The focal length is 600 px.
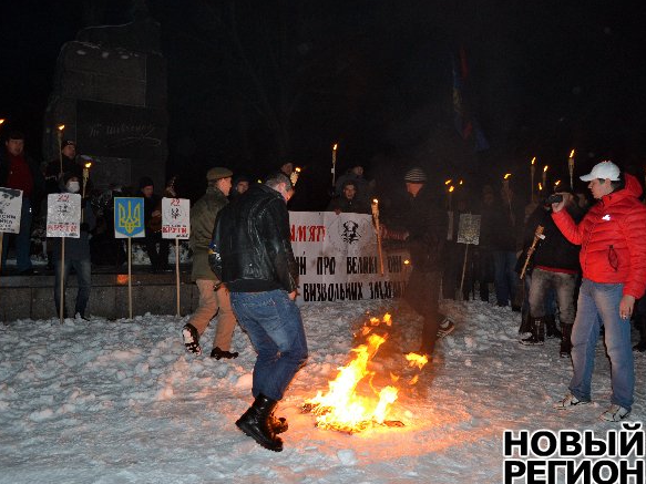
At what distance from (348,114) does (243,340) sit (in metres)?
17.7

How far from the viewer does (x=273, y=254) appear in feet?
15.7

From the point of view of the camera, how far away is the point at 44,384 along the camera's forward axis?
625cm

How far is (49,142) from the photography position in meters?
13.9

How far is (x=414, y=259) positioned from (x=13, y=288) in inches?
238

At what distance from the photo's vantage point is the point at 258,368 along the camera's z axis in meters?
5.01

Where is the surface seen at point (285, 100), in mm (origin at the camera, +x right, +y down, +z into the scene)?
(-1467, -5535, 23519)

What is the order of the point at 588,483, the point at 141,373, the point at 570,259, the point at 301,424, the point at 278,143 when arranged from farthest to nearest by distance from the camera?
the point at 278,143
the point at 570,259
the point at 141,373
the point at 301,424
the point at 588,483

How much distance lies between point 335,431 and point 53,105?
11860 millimetres

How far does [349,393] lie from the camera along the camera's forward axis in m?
5.42

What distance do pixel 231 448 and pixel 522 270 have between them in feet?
20.7

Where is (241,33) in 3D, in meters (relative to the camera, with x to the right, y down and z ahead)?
(-3.22, -8.18, 23.70)

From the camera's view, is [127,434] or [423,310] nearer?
[127,434]

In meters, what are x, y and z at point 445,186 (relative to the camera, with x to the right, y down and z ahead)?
(3.30, -1.49, 16.12)

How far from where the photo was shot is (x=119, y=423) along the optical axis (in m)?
5.18

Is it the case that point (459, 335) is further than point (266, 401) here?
Yes

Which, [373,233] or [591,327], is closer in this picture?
[591,327]

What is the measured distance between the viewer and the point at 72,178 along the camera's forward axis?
9.51 m

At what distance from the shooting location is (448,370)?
7.38 meters

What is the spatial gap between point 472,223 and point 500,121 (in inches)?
664

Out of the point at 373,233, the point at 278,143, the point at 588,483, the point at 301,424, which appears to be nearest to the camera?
the point at 588,483

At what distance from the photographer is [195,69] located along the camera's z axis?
75.1ft

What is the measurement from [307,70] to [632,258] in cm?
2020
